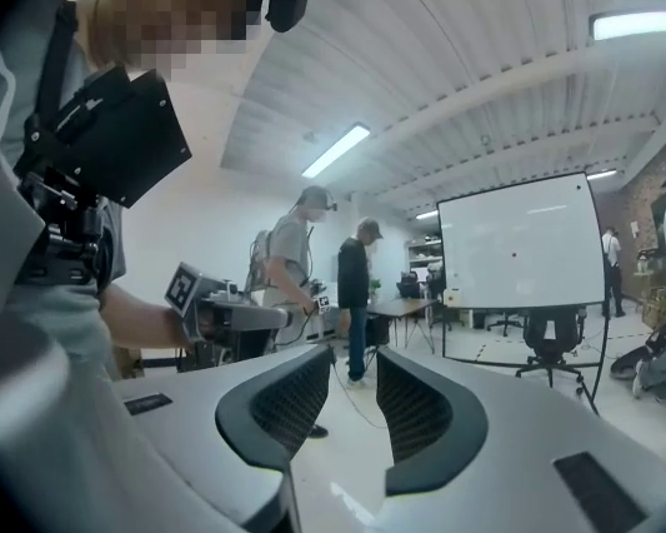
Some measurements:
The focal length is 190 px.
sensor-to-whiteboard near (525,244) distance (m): 0.96
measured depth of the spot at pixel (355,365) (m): 1.96
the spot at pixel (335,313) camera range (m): 3.65
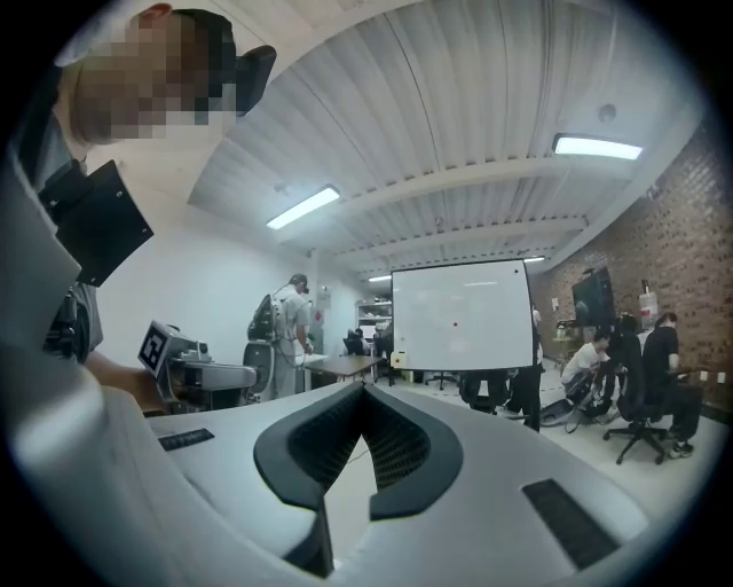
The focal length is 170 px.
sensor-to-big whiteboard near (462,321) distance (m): 1.34
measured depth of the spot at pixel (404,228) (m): 3.29
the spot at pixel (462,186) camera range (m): 2.07
